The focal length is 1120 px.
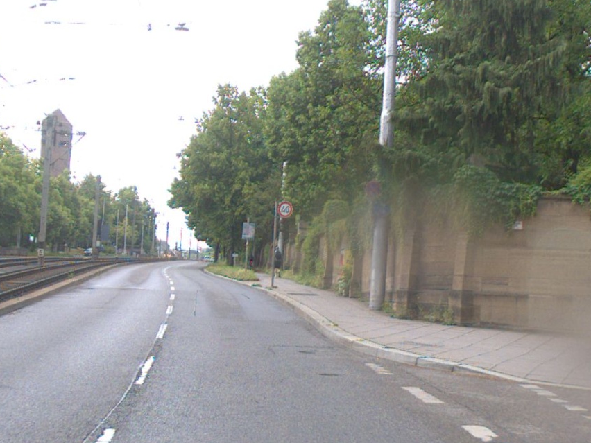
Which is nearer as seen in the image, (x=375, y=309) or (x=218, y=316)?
(x=218, y=316)

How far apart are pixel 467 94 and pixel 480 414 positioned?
1500cm

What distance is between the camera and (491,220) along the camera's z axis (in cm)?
2357

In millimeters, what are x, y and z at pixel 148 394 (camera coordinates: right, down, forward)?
(-1517, 1705, 11605)

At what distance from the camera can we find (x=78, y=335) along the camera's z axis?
18059 mm

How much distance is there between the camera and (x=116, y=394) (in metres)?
11.5

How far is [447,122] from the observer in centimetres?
2608

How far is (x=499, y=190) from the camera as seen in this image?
76.8ft

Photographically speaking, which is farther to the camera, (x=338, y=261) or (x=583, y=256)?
(x=338, y=261)

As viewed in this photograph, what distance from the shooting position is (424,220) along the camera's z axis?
25.4 meters

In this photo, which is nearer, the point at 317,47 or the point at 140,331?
the point at 140,331

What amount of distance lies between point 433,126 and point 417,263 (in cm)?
347

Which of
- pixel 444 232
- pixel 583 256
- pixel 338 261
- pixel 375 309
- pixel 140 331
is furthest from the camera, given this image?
pixel 338 261

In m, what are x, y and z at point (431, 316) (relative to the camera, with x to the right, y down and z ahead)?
(3.02, 2.01, 24.80)

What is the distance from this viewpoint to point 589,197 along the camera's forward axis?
905 inches

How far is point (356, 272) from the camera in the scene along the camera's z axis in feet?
113

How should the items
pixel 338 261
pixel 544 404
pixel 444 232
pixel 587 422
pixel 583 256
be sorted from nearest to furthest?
1. pixel 587 422
2. pixel 544 404
3. pixel 583 256
4. pixel 444 232
5. pixel 338 261

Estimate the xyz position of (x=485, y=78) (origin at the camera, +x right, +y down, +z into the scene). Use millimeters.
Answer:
(4137, -2949, 24289)

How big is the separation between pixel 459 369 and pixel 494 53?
41.3 feet

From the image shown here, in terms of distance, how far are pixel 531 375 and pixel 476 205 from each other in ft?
29.8

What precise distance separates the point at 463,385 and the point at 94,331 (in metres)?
7.71

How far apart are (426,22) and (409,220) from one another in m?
11.9

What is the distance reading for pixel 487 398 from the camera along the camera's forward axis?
40.0 ft
